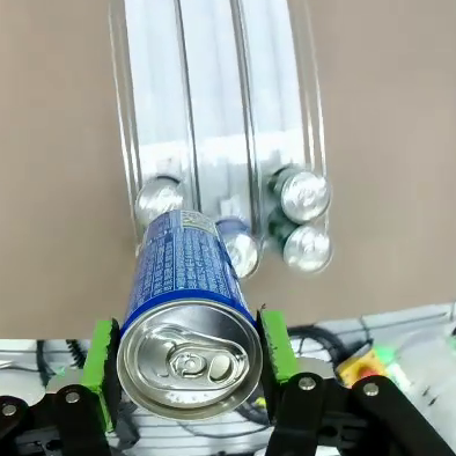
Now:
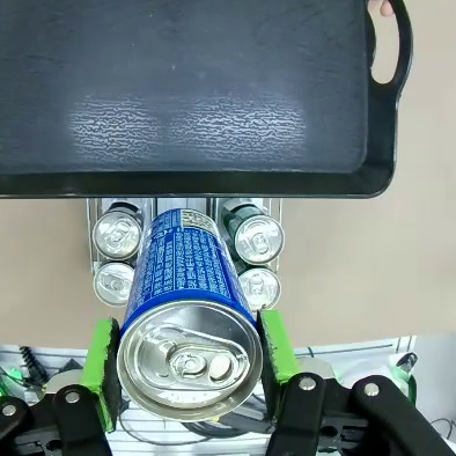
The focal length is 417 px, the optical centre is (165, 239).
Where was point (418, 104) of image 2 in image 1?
[444, 59]
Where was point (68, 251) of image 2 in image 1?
[111, 237]
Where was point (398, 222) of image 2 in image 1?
[440, 180]
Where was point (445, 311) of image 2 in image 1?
out of view
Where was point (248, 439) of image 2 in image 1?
hidden
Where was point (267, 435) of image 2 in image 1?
hidden
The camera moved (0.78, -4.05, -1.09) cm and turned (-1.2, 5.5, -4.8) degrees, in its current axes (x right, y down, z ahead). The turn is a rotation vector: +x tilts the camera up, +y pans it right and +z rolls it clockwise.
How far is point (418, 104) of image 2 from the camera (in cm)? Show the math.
Match in image 1: (444, 59)
Lens distortion: too large to triangulate
Estimated depth ≈ 51.6 cm
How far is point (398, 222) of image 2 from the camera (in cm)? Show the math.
Match in image 1: (440, 180)
Lens distortion: too large to triangulate
Estimated depth ≈ 55.8 cm
